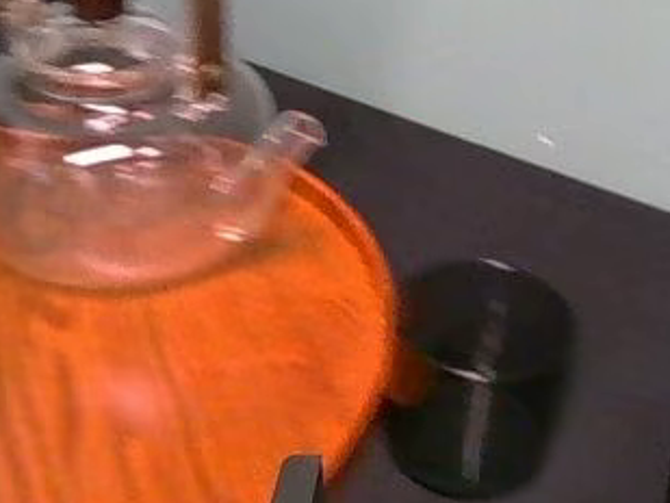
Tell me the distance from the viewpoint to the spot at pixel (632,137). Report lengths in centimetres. 46.6
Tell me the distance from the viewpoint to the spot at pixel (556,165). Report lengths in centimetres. 50.6
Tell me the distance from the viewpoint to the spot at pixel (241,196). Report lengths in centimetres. 36.8
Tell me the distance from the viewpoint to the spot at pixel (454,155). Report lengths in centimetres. 51.1
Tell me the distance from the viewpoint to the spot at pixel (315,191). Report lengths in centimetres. 44.2
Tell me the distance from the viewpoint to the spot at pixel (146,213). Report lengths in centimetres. 36.0
